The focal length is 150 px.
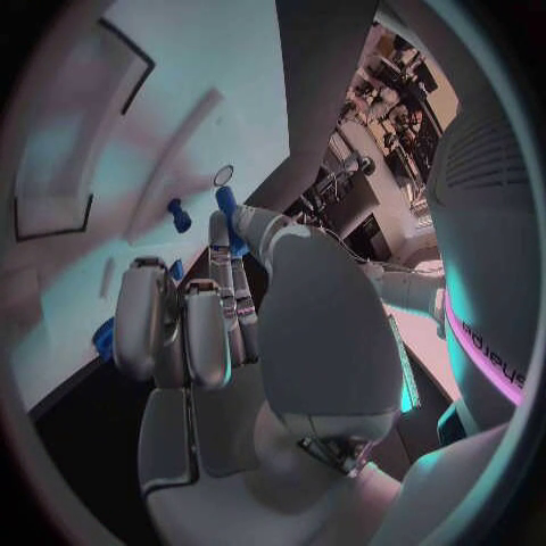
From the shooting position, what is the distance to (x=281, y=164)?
9.01 inches

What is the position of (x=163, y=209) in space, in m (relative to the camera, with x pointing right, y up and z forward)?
(-0.085, 0.040, 0.101)

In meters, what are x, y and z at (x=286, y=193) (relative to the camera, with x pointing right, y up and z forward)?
(0.046, 0.174, 0.405)

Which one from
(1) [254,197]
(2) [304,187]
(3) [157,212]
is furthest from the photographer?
(2) [304,187]

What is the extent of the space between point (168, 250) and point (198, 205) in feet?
0.196

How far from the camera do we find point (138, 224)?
0.090 m

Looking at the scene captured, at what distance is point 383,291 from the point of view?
386 mm

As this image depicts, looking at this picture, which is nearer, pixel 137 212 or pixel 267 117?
pixel 137 212

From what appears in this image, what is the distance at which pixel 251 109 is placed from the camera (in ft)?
0.309

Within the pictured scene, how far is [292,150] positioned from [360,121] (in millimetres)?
3402

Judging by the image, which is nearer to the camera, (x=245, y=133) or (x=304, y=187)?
(x=245, y=133)

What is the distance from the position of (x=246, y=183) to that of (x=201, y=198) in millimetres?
72

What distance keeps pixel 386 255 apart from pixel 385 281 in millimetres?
3006

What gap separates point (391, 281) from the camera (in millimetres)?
365

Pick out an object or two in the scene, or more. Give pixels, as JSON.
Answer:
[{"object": "small blue peg", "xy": [228, 209]}]

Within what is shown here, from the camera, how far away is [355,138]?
7.426 feet

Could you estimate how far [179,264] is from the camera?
186 millimetres

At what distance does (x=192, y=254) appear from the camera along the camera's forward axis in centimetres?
22.6
